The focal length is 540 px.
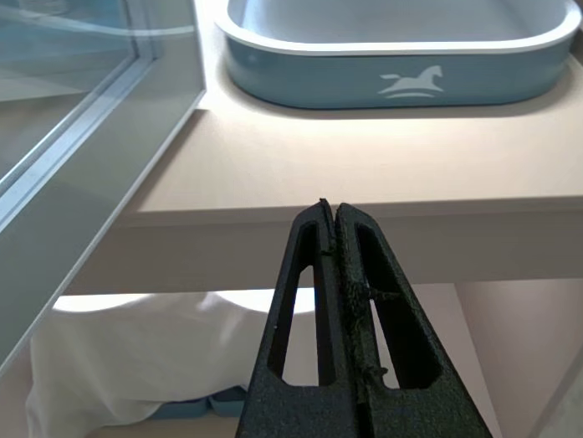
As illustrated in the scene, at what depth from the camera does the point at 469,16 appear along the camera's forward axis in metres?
0.641

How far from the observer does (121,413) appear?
74.9 cm

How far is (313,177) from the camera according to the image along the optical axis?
42.8 centimetres

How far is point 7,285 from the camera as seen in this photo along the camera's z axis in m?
0.268

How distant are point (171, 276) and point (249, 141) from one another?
0.430 feet

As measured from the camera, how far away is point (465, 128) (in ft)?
1.555

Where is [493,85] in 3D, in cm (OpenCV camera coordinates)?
(17.8, -11.6, 48.6)

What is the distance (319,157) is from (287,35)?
224 millimetres

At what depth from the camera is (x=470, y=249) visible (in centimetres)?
44.2

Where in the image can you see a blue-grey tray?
[395, 73]

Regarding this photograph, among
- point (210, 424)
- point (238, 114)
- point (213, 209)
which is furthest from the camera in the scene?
point (210, 424)

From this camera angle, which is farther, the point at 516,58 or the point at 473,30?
the point at 473,30

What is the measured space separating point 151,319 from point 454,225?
0.407 metres

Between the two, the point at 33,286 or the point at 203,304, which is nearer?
the point at 33,286

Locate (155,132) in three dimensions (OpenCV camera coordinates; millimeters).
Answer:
(-107, -67, 433)

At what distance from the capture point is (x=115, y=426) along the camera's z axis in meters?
0.777

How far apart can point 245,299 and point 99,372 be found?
23.0 centimetres

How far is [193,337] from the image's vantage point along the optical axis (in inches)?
26.71
